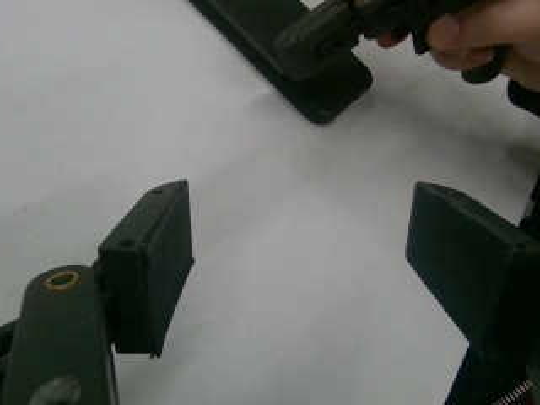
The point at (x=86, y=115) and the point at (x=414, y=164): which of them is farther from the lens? point at (x=414, y=164)
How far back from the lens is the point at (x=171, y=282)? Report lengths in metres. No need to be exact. 0.08
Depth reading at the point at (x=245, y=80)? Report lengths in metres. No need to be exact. 0.22
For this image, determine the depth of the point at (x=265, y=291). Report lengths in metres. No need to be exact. 0.17
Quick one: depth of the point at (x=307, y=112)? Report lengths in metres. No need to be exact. 0.22
